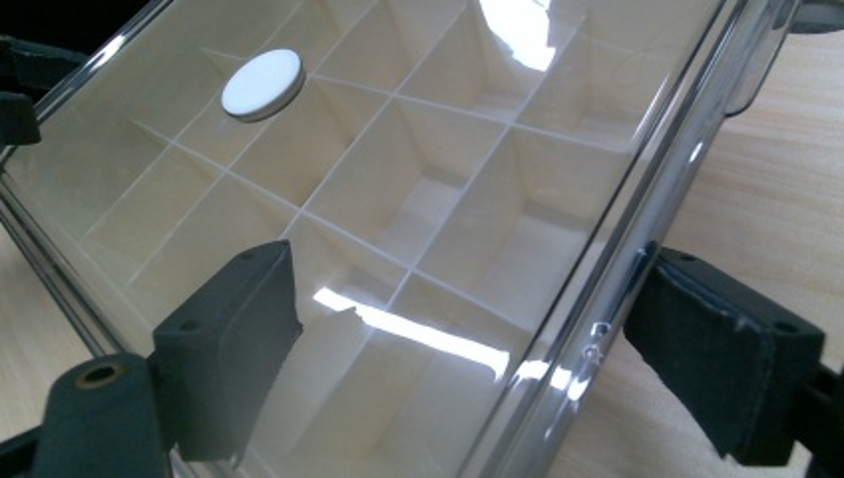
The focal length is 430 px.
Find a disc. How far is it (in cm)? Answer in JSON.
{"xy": [263, 84], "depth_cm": 16.0}
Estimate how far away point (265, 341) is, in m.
0.08
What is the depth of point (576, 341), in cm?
7.8
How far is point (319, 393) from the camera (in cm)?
17.6
